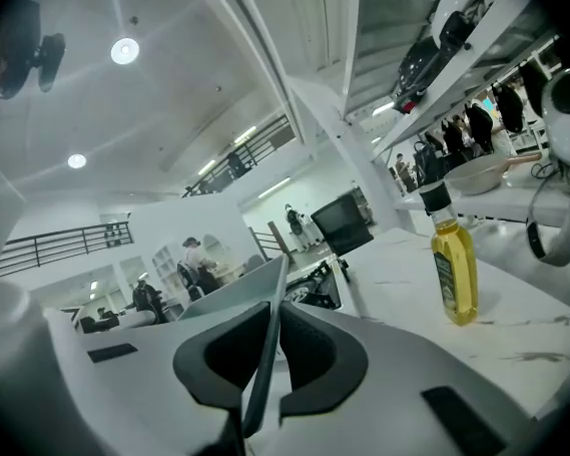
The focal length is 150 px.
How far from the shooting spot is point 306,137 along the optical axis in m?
2.893

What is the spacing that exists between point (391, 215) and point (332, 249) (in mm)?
747

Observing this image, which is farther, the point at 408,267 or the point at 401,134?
the point at 401,134

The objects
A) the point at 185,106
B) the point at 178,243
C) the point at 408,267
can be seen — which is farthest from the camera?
the point at 185,106

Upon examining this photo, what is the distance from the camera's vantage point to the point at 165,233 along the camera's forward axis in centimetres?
290.8

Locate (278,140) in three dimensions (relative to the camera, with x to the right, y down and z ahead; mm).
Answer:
(-163, -2542, 4044)

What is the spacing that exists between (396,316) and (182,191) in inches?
320.05

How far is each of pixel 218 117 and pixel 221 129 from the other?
2.547ft

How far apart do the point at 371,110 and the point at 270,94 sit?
12.805 feet

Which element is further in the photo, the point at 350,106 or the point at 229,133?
the point at 229,133

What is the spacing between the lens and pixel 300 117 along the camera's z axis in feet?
6.965

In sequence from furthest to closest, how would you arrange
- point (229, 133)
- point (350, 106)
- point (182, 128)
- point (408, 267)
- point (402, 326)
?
point (229, 133), point (182, 128), point (350, 106), point (408, 267), point (402, 326)

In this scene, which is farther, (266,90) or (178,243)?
(266,90)

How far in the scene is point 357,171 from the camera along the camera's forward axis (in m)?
1.231

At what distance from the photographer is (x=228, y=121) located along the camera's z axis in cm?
539.4

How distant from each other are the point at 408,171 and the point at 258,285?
19.018 feet

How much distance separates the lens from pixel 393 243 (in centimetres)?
50.6

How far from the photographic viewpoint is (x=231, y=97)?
4284mm

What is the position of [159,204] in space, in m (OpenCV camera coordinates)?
(-2.930, -0.534, 2.907)

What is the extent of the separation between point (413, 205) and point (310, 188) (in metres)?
4.077

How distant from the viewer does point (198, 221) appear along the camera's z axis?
2.769 m

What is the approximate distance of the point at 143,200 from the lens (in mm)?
4720

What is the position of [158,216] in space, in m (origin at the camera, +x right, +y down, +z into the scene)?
(-2.949, -0.250, 2.911)
